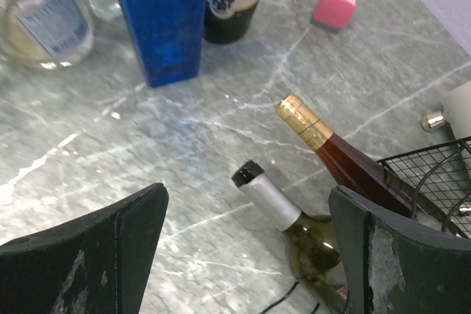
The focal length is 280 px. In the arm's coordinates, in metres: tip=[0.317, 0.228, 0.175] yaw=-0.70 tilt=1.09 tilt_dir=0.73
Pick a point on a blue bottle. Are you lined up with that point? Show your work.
Blue bottle: pixel (164, 21)
Spot straight below the gripper: (216, 202)
Error right in the picture: about -0.054 m
Error up in the picture: about 0.132 m
Picture right, in the arm's axes = (cos(yaw), sin(yaw)) = (cos(-0.70), sin(-0.70)) = (0.765, -0.644)
Picture up, in the arm's axes = (-sin(yaw), cos(yaw)) = (0.644, 0.765)
Move = error right * picture right + error up * picture up = -0.054 * (0.765, -0.644) + 0.132 * (0.644, 0.765) = (0.044, 0.136) m
Target = tip + move = (0.317, 0.228) + (0.044, 0.136) = (0.361, 0.364) m
Distance to move = sqrt(0.044^2 + 0.136^2) = 0.143 m
Lined up (within 0.02 m)? 0.143 >= 0.02, so no
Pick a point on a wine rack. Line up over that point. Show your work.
Wine rack: pixel (460, 176)
Spot straight below the gripper: (216, 202)
Error right in the picture: about 0.336 m
Error up in the picture: about 0.037 m
Picture right, in the arm's axes = (cos(yaw), sin(yaw)) = (cos(-0.70), sin(-0.70)) = (0.765, -0.644)
Picture up, in the arm's axes = (-sin(yaw), cos(yaw)) = (0.644, 0.765)
Move = error right * picture right + error up * picture up = 0.336 * (0.765, -0.644) + 0.037 * (0.644, 0.765) = (0.281, -0.188) m
Target = tip + move = (0.317, 0.228) + (0.281, -0.188) = (0.598, 0.040) m
Distance to move = sqrt(0.281^2 + (-0.188)^2) = 0.338 m
Already lined up (within 0.02 m)? 0.338 >= 0.02, so no
